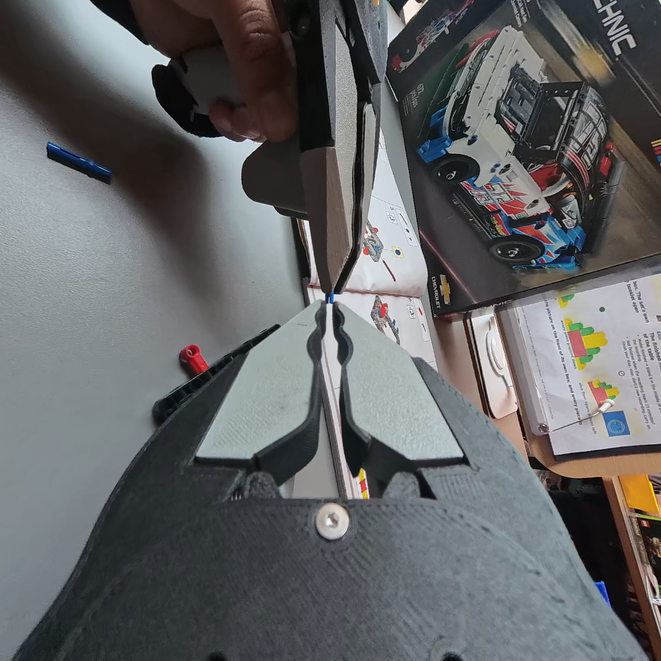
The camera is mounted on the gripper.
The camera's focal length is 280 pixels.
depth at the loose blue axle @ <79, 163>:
0.136 meters
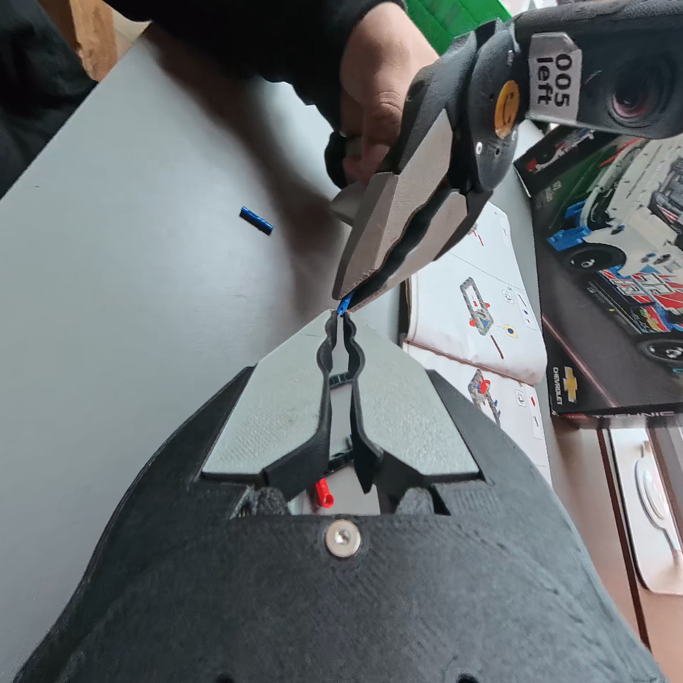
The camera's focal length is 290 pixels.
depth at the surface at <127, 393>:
0.139 meters
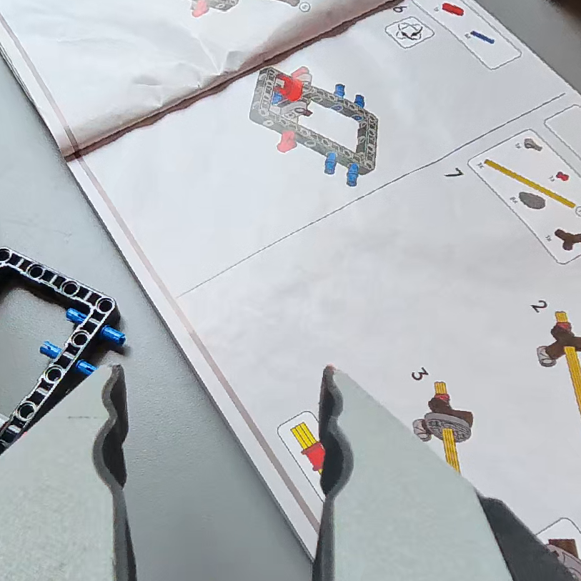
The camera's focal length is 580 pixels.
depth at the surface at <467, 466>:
0.184 meters
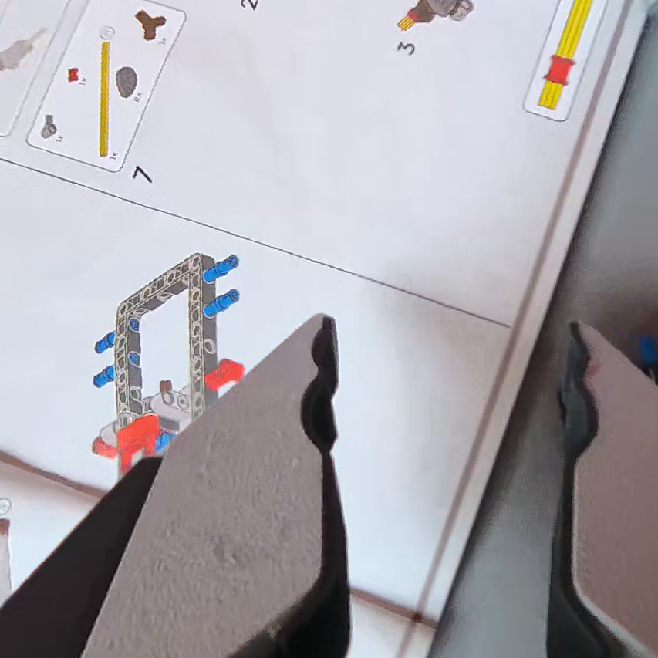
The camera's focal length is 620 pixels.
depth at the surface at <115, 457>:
0.192 meters
